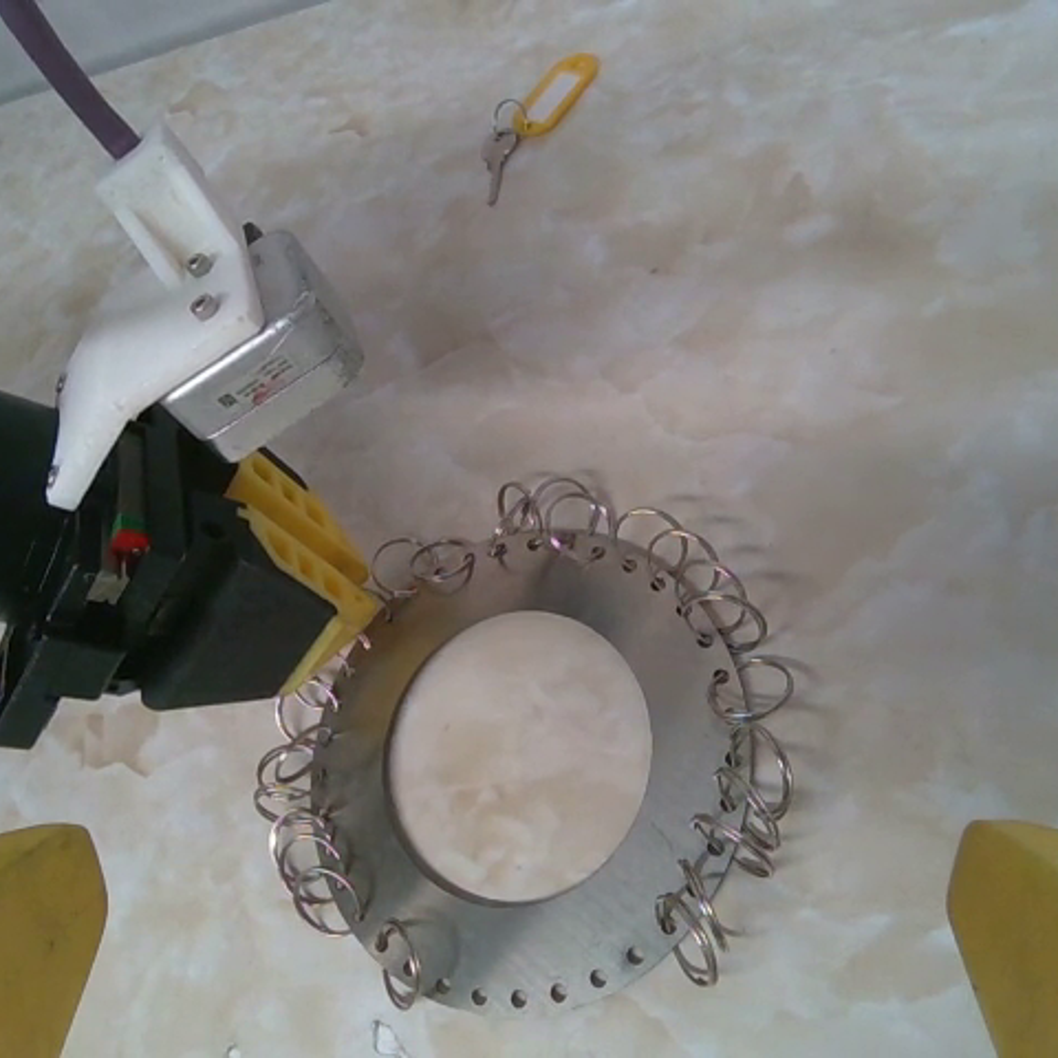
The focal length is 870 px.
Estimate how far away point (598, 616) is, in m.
0.264
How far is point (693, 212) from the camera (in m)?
0.317
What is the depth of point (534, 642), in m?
0.270
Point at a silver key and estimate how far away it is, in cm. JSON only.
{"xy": [501, 144], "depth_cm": 38.0}
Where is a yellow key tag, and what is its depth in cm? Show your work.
Position in the image: (558, 89)
Opposite edges: (520, 136), (590, 54)
Size in pixels = √((590 − 520)² + (136 − 54)²) = 108 px
Physical size ≈ 4.9 cm
Depth = focal length × physical size / size in pixels = 870 × 4.9 / 108 = 39.5 cm
